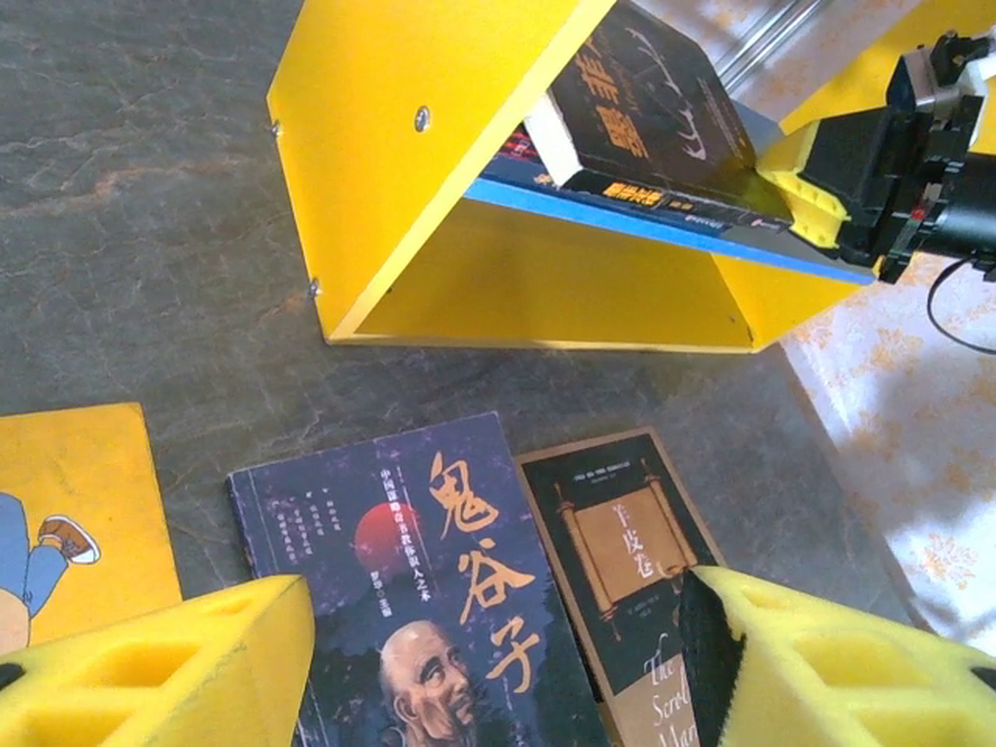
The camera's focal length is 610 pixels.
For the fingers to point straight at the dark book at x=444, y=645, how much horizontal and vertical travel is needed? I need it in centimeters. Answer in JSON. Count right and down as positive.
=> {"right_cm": -3, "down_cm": 17}
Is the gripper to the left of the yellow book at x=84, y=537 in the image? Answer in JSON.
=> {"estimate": false}
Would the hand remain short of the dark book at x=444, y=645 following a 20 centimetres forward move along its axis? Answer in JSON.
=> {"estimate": false}
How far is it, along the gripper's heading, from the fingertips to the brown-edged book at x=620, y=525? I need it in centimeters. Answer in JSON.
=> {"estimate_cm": 25}
